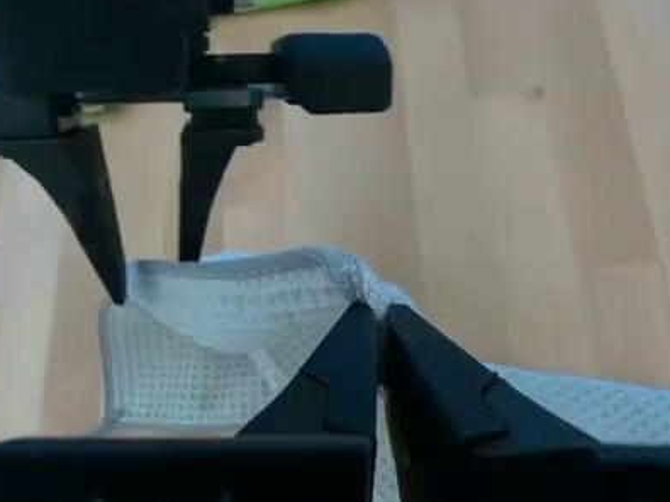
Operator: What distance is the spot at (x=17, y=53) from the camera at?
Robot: The spot at (x=17, y=53) sits about 12.9 cm away.
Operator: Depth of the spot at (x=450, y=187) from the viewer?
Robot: That's 36.9 cm.
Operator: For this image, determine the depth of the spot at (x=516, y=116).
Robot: That's 37.3 cm.
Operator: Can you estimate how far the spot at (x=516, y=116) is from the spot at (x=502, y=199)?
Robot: Best guess: 6.2 cm.
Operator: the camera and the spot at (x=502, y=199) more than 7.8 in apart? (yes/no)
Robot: Yes
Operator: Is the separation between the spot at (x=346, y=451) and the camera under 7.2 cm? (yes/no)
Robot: Yes
